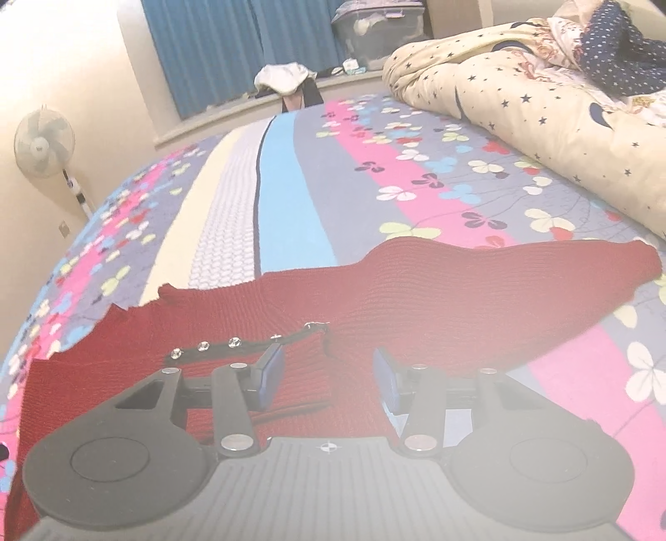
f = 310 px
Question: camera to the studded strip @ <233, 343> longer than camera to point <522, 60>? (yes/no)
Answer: No

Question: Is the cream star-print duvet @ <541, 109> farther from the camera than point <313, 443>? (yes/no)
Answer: Yes

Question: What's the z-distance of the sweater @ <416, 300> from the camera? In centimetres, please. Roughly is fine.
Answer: 27

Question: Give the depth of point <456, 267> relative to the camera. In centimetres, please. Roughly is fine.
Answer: 29

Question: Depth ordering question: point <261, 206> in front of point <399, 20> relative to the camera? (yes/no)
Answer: Yes

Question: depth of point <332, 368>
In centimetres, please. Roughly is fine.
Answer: 24

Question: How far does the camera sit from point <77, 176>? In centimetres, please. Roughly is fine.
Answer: 143

